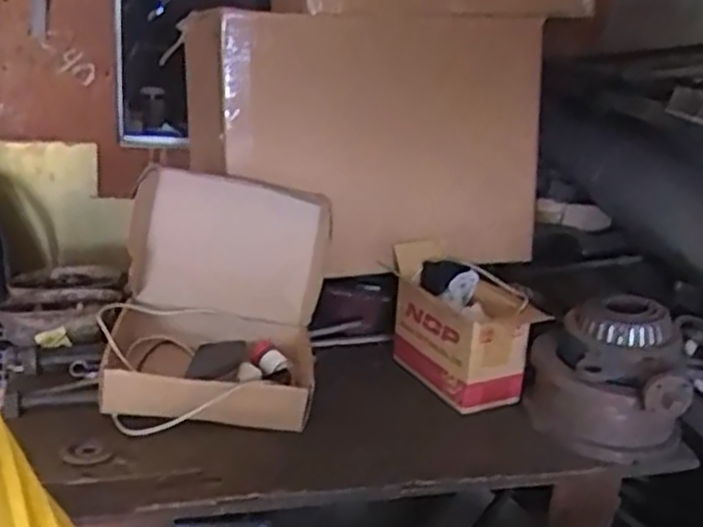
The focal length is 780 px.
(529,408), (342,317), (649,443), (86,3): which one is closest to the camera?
(649,443)

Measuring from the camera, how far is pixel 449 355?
1149 millimetres

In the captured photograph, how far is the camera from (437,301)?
3.721 ft

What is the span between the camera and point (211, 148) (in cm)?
125.5

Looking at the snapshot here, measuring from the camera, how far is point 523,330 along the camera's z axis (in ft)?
3.653

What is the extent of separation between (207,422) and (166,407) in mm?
71

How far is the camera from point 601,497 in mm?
1082

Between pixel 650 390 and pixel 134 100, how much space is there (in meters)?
1.645

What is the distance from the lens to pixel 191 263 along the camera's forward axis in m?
1.218

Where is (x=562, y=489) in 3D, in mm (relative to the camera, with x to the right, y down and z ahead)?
(303, 324, 1109)

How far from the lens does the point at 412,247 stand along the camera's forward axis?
1276 mm

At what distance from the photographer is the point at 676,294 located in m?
1.384

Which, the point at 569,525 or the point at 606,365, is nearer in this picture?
the point at 606,365

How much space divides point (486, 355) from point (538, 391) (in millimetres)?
105

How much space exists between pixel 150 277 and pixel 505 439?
0.591 meters

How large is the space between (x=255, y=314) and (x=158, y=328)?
0.471 ft

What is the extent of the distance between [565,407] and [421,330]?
25.4cm

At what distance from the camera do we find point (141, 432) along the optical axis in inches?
38.91

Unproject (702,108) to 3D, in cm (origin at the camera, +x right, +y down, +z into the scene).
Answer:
(55.7, -24.6, 122.2)

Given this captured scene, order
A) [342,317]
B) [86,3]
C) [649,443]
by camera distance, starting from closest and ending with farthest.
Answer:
[649,443] → [342,317] → [86,3]

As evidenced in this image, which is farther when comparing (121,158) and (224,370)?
(121,158)

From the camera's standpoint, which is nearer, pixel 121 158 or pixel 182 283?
pixel 182 283

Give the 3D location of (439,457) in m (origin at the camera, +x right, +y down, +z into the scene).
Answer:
(0.142, 0.314, 1.258)
